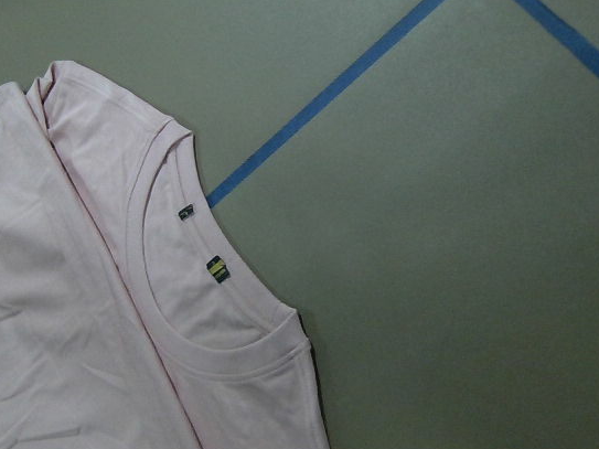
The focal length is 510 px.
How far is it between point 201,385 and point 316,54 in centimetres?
23.5

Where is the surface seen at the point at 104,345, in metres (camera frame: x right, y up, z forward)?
(-0.146, -0.091, 0.383)

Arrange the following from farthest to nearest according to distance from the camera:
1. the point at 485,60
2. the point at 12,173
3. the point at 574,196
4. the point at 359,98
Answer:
the point at 12,173 → the point at 359,98 → the point at 485,60 → the point at 574,196

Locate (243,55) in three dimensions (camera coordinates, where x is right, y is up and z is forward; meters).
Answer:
(-0.040, 0.121, 0.363)

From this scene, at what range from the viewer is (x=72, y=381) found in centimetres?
39.5

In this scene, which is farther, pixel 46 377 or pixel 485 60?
pixel 46 377

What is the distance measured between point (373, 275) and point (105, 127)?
0.252 m

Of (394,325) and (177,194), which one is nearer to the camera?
(394,325)

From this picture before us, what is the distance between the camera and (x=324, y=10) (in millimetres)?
340

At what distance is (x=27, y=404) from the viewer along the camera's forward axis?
0.412 meters

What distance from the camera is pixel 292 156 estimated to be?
0.336 metres

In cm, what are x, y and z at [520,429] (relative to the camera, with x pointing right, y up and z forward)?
(11.2, -10.4, 26.2)

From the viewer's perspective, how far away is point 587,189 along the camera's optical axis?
0.262 metres

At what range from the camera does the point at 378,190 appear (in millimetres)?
309

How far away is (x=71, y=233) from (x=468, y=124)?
31.5 cm

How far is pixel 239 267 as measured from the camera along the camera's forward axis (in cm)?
34.2

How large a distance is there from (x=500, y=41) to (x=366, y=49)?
8.0cm

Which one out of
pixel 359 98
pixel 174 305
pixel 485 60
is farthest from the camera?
pixel 174 305

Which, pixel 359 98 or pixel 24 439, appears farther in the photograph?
pixel 24 439

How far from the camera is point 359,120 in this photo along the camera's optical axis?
1.049 ft

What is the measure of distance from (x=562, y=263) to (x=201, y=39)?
0.945ft

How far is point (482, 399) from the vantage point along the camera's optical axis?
271mm

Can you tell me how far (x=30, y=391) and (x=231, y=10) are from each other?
0.339m
